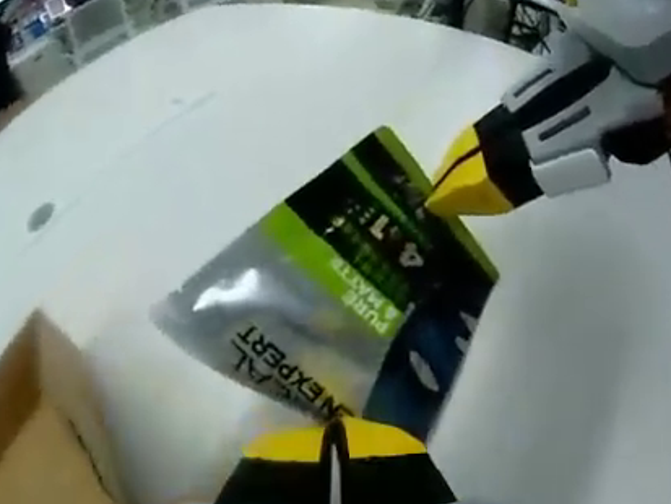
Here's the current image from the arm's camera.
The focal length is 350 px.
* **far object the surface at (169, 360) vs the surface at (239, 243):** The surface at (169, 360)
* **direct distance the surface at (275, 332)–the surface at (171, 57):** 589 millimeters
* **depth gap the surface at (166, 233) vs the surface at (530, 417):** 87 millimeters
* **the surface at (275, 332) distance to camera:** 125 millimeters
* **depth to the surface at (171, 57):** 489 millimeters
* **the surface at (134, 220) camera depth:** 247 millimeters
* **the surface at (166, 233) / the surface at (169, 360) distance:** 101 millimeters
